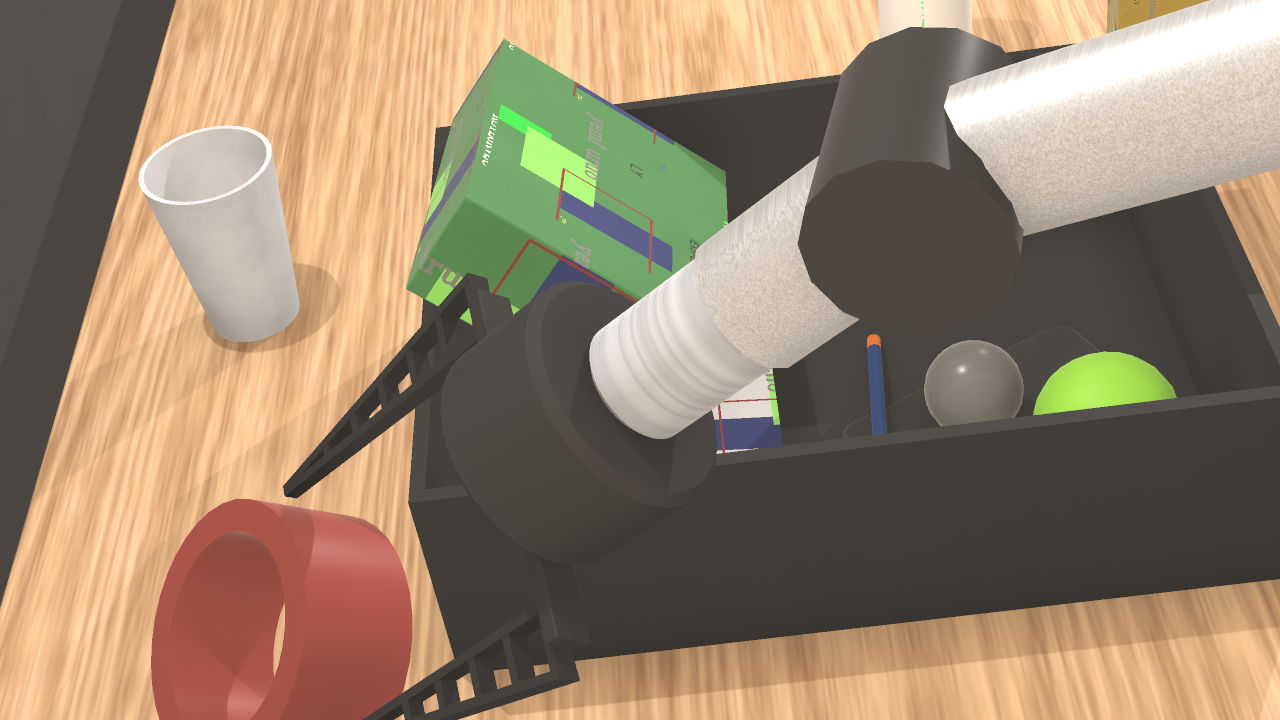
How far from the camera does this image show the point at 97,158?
58.90 inches

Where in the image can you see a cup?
(226, 228)

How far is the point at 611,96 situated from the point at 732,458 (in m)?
0.509

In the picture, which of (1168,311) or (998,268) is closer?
(998,268)

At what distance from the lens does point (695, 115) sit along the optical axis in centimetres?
106.8

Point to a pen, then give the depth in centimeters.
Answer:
(876, 385), 101.6 centimeters

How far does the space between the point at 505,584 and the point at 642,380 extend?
0.328 metres

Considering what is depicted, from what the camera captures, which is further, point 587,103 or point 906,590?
point 587,103

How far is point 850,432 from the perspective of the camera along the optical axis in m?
1.002

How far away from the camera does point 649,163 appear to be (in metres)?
1.014

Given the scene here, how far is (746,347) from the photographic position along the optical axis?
1.835 ft

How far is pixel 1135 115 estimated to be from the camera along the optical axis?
0.477m

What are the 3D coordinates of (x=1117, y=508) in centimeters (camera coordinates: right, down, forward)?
(21.9, 6.8, 86.9)

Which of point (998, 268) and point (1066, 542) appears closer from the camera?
point (998, 268)

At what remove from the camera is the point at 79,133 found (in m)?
1.461

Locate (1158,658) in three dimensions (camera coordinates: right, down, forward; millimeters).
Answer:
(241, 138, 879)

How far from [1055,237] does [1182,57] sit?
654 millimetres

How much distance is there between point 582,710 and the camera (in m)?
0.900

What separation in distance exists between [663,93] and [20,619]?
0.552 m
